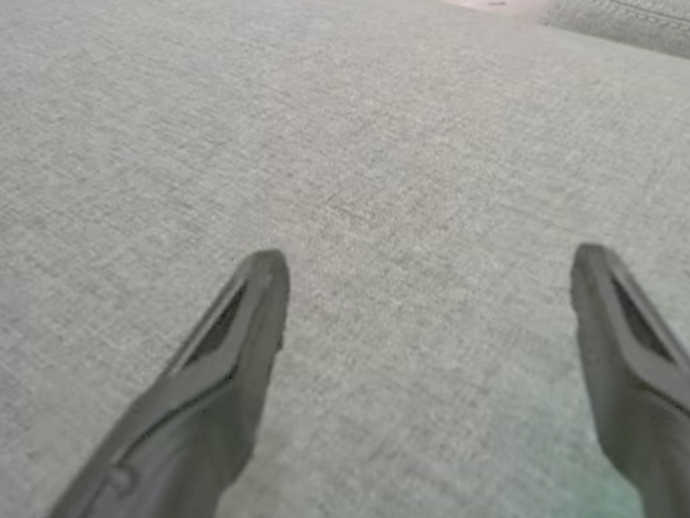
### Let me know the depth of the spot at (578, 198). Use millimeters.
164 millimeters.

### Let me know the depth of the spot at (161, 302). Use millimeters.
141 millimeters.

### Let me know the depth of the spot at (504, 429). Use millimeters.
114 millimeters.

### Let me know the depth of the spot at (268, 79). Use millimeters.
220 millimeters.

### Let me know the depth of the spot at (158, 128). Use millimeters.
197 millimeters.

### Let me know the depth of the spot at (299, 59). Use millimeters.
233 millimeters.

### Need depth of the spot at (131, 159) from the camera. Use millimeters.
184 millimeters.

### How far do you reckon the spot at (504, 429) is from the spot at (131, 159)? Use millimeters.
118 millimeters.

